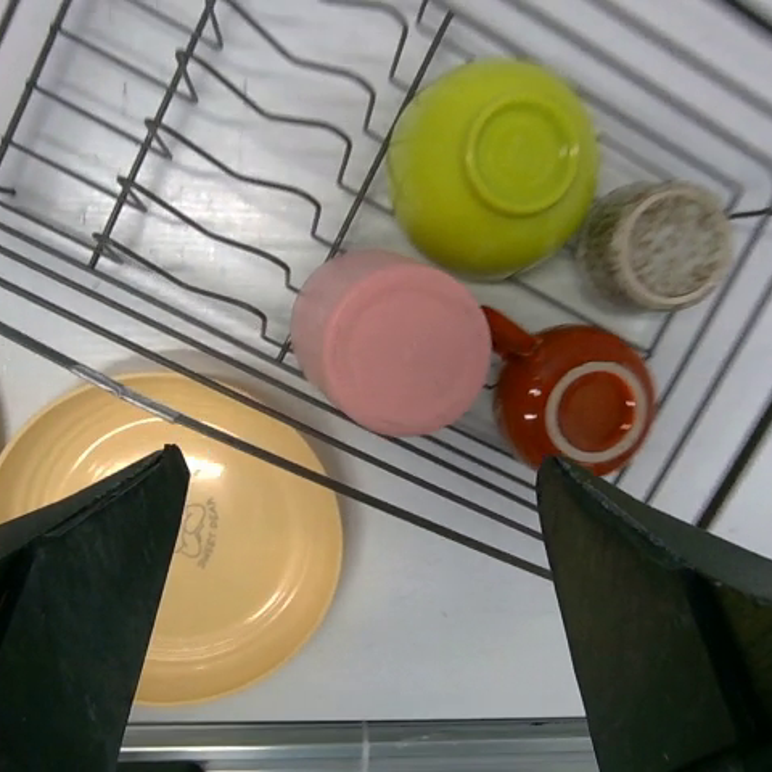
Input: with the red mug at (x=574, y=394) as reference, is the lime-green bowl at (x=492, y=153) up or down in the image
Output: up
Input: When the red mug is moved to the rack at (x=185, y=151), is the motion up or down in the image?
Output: up
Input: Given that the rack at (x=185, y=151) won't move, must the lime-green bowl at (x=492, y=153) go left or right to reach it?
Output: left
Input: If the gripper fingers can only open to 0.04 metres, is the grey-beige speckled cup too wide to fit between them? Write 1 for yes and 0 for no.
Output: 1
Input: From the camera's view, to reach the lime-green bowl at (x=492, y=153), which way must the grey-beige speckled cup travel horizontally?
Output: left
